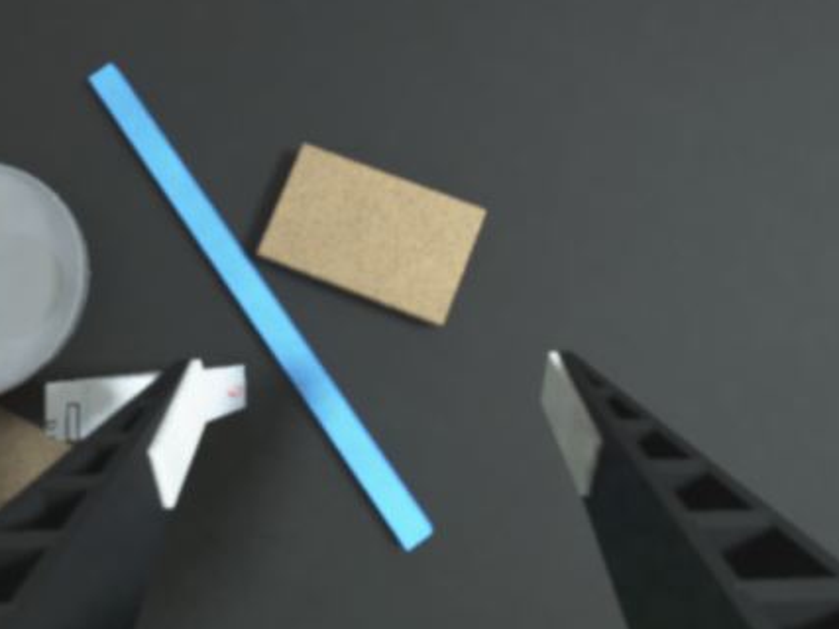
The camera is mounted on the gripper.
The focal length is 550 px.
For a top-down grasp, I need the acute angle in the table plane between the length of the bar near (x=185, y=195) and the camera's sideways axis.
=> 54°
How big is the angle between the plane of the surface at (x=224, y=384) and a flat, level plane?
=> 90°
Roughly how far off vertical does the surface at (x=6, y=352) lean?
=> 58°
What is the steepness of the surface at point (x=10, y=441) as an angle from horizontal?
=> 90°
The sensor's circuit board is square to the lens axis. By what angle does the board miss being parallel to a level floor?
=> 3°
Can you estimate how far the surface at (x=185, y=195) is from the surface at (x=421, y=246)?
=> 113 millimetres
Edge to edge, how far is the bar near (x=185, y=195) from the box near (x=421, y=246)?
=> 7 millimetres
